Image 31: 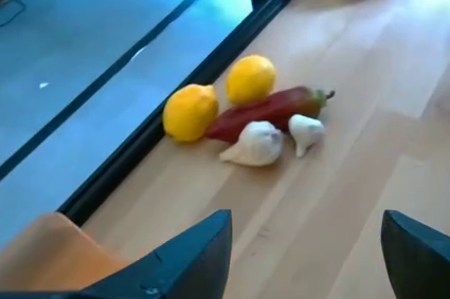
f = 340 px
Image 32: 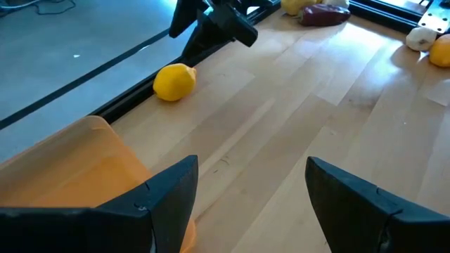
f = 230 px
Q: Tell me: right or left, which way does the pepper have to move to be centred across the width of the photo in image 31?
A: left
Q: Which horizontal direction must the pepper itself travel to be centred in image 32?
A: left
